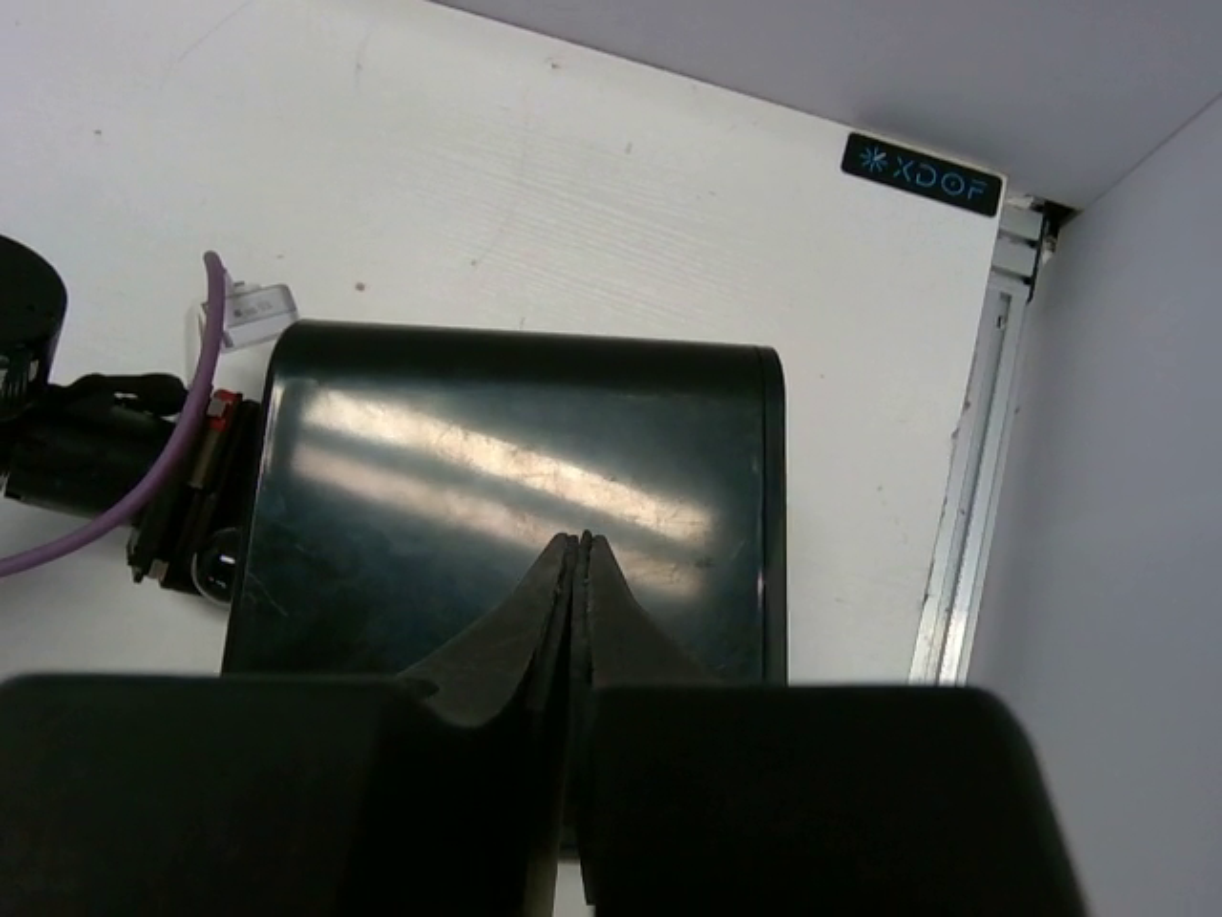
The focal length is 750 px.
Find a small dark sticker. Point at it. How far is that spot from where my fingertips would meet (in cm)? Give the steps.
Where the fingertips would meet: at (579, 553), depth ≈ 14.9 cm
Small dark sticker: at (923, 172), depth ≈ 50.5 cm
Forward = object depth − fingertip depth = 50.5 − 14.9 = 35.6 cm
Right of the fingertips ≈ 21.8 cm
Down from the fingertips ≈ -21.9 cm
Straight-line distance = √(forward² + right² + down²) = √(35.6² + 21.8² + (-21.9)²) = 47.1 cm
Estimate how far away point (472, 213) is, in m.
0.485
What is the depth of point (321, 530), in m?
0.256
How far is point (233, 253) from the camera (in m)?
0.473
